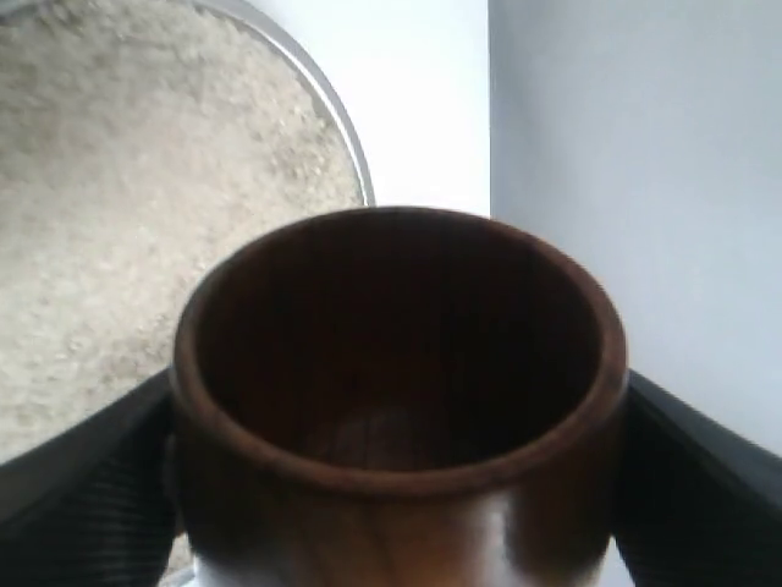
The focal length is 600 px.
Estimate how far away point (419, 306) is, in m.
0.131
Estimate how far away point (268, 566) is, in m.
0.075
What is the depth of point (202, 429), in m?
0.077
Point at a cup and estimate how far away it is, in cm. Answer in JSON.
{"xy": [400, 378], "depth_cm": 13.9}
